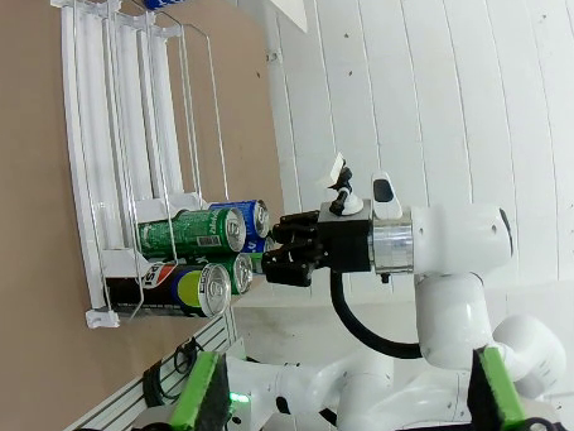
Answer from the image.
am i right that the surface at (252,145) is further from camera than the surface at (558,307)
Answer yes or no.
No
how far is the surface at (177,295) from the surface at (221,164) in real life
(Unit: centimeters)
40.2 centimetres
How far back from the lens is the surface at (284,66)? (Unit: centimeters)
197.8 centimetres
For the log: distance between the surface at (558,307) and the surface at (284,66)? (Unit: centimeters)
160.2 centimetres
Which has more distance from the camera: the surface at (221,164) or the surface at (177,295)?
The surface at (221,164)
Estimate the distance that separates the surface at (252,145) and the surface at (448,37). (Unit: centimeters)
122.7 centimetres
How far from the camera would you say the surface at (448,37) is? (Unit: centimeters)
172.7 centimetres
